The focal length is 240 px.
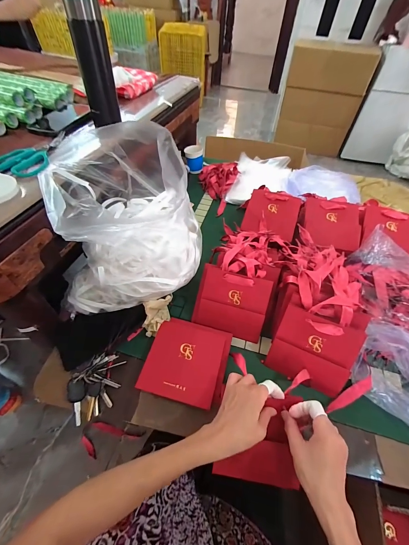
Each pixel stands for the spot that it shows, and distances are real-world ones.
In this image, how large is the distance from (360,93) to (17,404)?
267.3cm

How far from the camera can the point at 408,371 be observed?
1.426 feet

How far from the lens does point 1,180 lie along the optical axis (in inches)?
15.24

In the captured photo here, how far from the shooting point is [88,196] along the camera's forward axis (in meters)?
0.43

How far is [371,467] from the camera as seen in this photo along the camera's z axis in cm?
39.1

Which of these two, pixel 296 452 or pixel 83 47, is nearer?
pixel 296 452

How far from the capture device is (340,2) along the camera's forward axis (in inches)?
66.34

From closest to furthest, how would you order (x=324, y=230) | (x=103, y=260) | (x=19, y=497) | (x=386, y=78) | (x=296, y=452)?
(x=296, y=452) → (x=103, y=260) → (x=324, y=230) → (x=19, y=497) → (x=386, y=78)

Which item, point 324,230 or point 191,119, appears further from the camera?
point 191,119

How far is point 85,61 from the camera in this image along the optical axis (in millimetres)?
468

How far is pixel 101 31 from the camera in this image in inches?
17.72

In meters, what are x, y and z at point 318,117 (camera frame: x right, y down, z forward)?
(0.921, -1.257, 1.957)

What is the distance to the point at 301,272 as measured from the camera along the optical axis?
1.568 ft

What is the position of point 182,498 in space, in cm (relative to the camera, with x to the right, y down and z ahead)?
(-4.2, 43.3, 46.3)

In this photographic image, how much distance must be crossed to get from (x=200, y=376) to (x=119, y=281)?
9.25 inches

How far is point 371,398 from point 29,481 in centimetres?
99.2

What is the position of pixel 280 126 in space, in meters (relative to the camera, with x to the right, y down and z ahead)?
(0.651, -1.246, 2.065)

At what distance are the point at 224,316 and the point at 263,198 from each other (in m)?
0.36

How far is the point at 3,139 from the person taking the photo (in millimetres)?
517

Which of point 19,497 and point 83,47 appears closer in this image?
point 83,47

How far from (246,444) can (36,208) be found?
0.48 m

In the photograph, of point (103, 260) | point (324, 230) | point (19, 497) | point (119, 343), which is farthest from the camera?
point (19, 497)

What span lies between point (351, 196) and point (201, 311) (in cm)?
65.8
